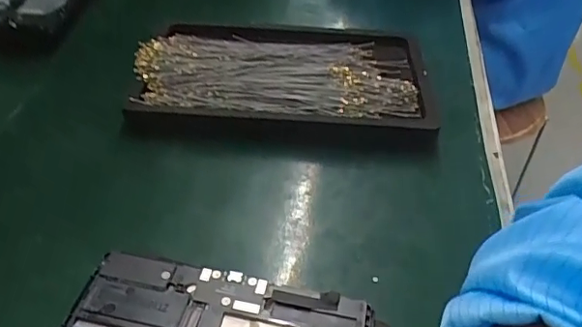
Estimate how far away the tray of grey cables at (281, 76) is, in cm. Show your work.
Endpoints: (134, 64), (427, 82)
True size: about 26.6 cm
Size in the image = sqrt((427 - 134)^2 + (82 - 64)^2) = 294 px
Focal length: about 540 px
Distance from the camera = focal length * true size / size in the image = 540 * 26.6 / 294 = 48.9 cm
